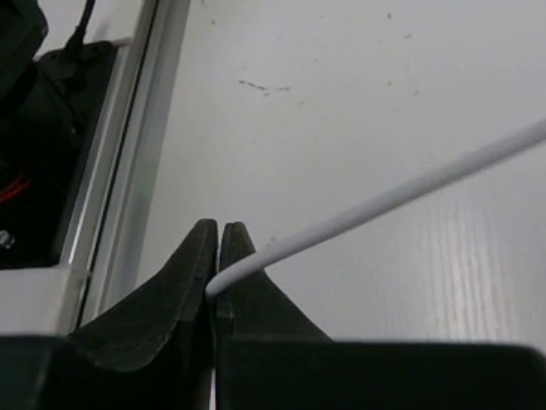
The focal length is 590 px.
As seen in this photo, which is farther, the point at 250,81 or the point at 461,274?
the point at 250,81

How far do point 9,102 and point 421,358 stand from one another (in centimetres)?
37.5

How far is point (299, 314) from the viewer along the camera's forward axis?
3.54 inches

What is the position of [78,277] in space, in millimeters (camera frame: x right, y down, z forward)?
(-121, 45, 362)

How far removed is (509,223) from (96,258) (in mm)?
244

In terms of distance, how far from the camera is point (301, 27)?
42.7cm

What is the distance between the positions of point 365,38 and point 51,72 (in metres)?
0.247

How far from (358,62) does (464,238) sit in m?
0.147

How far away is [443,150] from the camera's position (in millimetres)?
343

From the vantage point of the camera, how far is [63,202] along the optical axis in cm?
39.0

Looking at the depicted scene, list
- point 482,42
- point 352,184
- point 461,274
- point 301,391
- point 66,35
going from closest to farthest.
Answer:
point 301,391 < point 461,274 < point 352,184 < point 482,42 < point 66,35

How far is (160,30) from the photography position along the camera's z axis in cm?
47.5

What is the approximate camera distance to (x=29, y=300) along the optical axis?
357 millimetres

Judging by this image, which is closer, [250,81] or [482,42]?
[482,42]

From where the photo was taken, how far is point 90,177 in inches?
15.56

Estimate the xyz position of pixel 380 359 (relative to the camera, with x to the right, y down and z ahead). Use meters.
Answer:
(0.006, 0.009, 0.034)

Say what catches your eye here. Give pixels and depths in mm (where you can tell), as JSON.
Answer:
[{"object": "metal rail", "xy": [145, 90], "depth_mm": 442}, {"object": "thin white cable", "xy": [454, 174]}]

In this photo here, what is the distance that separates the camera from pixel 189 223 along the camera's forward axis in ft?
1.194
